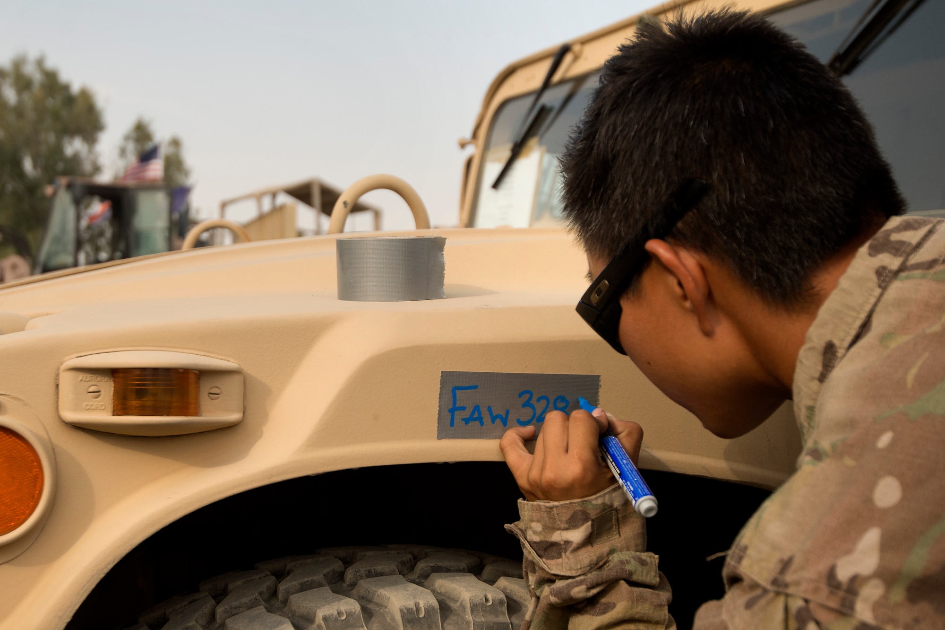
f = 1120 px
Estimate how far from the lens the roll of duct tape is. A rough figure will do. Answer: Approx. 94 cm.
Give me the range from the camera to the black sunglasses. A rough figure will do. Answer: Approx. 80 cm.
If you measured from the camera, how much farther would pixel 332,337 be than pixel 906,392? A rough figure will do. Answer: Approx. 24 cm.
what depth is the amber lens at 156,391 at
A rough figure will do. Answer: Approx. 80 cm.
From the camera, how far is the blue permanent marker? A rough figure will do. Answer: Approx. 81 cm.
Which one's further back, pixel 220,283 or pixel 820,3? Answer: Pixel 820,3.
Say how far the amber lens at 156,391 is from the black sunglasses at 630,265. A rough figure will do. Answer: Approx. 35 cm.
